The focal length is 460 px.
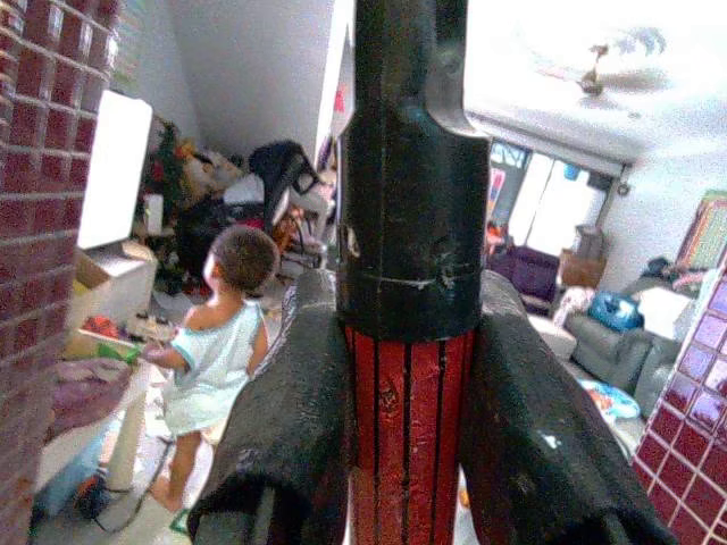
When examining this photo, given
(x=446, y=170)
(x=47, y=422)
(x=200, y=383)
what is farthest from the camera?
(x=200, y=383)

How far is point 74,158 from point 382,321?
0.54 m

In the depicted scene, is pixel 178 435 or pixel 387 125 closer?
pixel 387 125

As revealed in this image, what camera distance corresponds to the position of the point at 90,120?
493mm

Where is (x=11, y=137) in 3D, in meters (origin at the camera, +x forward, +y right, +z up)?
(0.401, -0.311, 0.116)

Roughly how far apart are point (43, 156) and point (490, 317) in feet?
1.67

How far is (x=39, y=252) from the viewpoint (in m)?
0.47

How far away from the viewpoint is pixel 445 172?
0.06m

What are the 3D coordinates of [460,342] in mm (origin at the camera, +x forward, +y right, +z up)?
(72, 14, -11)

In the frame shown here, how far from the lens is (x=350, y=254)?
0.224 feet

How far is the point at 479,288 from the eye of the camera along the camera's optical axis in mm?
73

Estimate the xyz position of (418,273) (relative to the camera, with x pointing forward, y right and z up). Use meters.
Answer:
(0.066, 0.007, 0.000)

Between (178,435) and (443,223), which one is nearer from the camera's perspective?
(443,223)

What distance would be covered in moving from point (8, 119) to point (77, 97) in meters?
0.09

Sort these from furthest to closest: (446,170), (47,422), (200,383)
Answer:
1. (200,383)
2. (47,422)
3. (446,170)

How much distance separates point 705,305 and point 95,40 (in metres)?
0.78

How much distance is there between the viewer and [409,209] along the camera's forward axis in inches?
2.44

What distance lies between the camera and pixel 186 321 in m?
1.06

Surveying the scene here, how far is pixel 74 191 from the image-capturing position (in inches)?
19.80

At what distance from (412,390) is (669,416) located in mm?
678

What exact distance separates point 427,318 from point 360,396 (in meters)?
0.02

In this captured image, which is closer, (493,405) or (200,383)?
(493,405)

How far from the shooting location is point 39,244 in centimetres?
46.7
